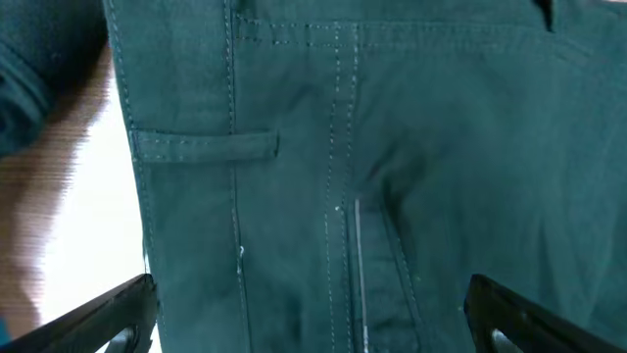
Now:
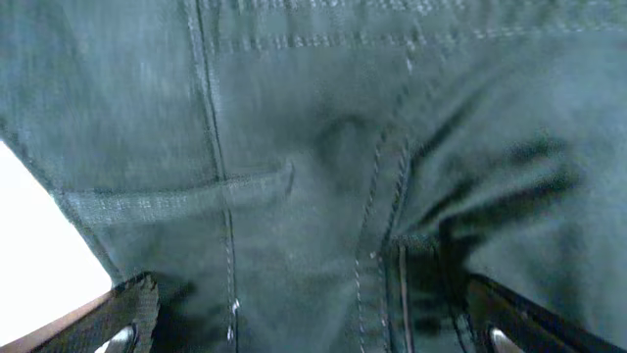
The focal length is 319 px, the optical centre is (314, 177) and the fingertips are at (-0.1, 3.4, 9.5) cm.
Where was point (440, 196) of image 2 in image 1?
[378, 157]
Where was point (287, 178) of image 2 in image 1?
[275, 140]
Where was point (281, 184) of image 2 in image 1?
[271, 144]
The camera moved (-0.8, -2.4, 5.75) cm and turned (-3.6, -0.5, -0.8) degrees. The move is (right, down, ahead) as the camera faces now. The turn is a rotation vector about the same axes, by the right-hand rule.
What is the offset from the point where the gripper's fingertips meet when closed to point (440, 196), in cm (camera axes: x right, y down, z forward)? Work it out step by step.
In image 1: (378, 157)
Lens distortion: small
Corrected for the turn = (378, 157) rotated by (3.6, 0.5, 0.8) degrees = (382, 138)
Disparity in x = 382 − 440 = -58 px
Pixels from centre = 382 − 314 = 68 px
Depth = (focal length × move right − pixels from centre × move ahead) / disparity = (319 × (-0.8) − 68 × 5.75) / (-58) = (-255.2 − 391) / (-58) = -646.2 / (-58) = 11.1 cm
Right of the camera = (x − centre x) × depth / focal length = (440 − 314) × 11.1 / 319 = 4.4 cm
Down from the camera = (y − centre y) × depth / focal length = (196 − 177) × 11.1 / 319 = 0.7 cm
From the fingertips = (right, down, depth) − fingertips = (4.4, 0.7, 11.1) − (-0.1, 3.4, 9.5) = (4.5, -2.7, 1.6) cm
If I closed now, would that point be between the fingertips? no
